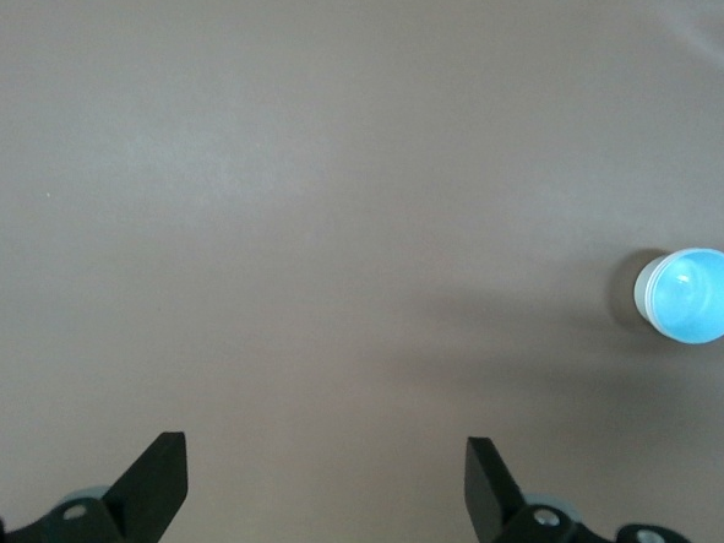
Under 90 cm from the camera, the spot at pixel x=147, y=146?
Yes.
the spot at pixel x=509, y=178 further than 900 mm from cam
No.
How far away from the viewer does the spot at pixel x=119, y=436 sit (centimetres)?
It's roughly 64.8 cm from the lens.
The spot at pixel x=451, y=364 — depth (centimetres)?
About 65.0 cm.
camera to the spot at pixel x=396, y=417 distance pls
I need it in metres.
It's roughly 0.654 m from the lens.
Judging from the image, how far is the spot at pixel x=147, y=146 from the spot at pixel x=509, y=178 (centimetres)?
I get 47.6 cm.
